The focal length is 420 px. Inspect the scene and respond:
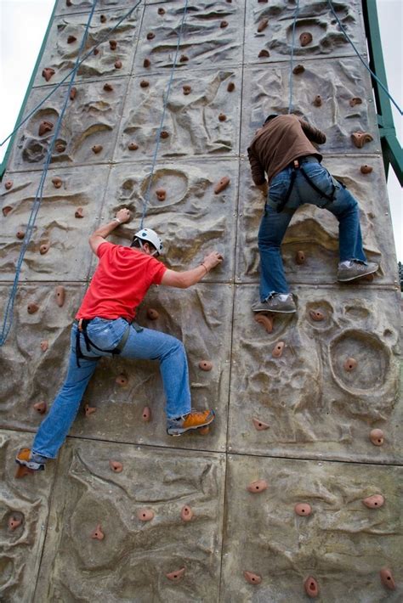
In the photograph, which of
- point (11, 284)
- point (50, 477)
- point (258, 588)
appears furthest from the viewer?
point (11, 284)

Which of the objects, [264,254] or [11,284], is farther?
[11,284]

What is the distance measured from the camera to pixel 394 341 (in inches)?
118

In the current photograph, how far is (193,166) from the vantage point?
389 centimetres

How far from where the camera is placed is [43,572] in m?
2.89

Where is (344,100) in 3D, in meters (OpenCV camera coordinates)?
(1.33, -1.87, 3.89)

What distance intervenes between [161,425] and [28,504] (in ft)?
3.69

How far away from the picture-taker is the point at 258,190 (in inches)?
143

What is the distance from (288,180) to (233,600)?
2.75 m

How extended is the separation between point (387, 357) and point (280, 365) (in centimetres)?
74

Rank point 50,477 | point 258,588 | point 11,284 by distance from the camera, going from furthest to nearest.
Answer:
point 11,284 → point 50,477 → point 258,588

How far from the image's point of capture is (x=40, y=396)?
132 inches

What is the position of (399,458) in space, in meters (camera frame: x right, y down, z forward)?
(1.29, 1.02, 2.72)

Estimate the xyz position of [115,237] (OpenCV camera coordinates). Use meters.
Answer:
(-0.76, -0.57, 3.70)

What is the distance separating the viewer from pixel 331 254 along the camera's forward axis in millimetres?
3309

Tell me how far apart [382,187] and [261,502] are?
264cm

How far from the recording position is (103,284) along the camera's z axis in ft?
9.66

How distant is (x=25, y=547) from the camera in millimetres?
2959

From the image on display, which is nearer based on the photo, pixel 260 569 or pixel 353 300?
pixel 260 569

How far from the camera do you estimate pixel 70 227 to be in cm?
389

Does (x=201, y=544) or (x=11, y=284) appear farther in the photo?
(x=11, y=284)

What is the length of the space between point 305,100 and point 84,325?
2.97 meters

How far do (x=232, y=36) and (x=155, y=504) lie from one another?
4598mm
